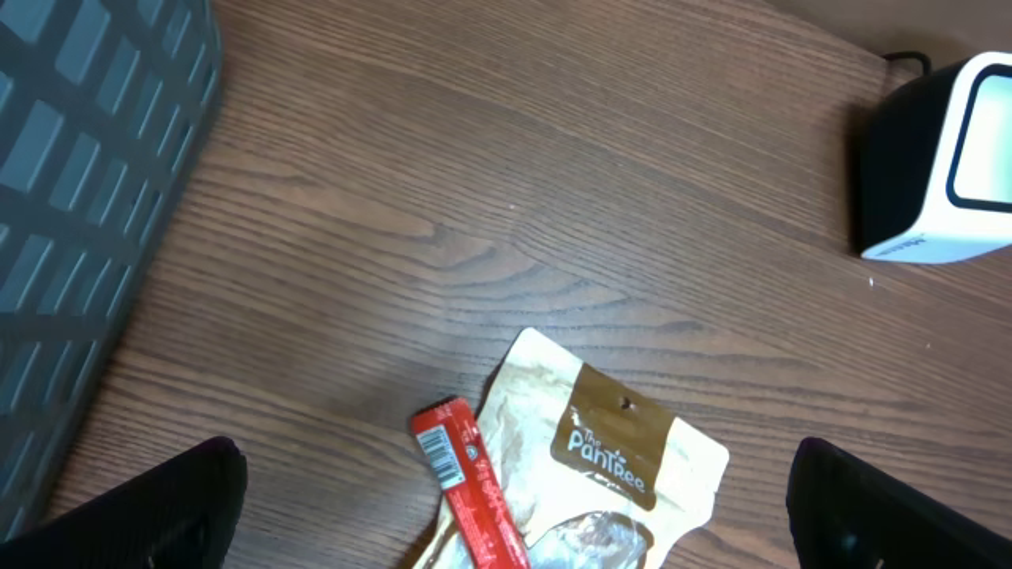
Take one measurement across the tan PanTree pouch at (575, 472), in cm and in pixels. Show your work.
True size ≈ 13.8 cm
Edge pixels: (480, 415), (680, 536)
Size in the image = √((680 − 480)² + (536 − 415)²) = 234 px
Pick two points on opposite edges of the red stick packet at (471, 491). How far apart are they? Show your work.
True size ≈ 2.7 cm
Edge pixels: (449, 502), (495, 481)
Size in the image = √((495 − 449)² + (502 − 481)²) = 51 px
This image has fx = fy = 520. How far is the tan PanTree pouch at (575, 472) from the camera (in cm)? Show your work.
Distance from the camera = focal length × true size / size in the image = 520 × 13.8 / 234 = 30.7 cm
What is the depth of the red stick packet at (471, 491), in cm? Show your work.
Distance from the camera = focal length × true size / size in the image = 520 × 2.7 / 51 = 27.5 cm
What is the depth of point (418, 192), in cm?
31.1
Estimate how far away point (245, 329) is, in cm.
28.1
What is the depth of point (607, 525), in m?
0.282
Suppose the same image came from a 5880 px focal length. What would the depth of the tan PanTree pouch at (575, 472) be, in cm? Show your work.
Distance from the camera = focal length × true size / size in the image = 5880 × 13.8 / 234 = 346.8 cm
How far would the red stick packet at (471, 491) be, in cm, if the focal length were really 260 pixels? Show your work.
Distance from the camera = focal length × true size / size in the image = 260 × 2.7 / 51 = 13.8 cm
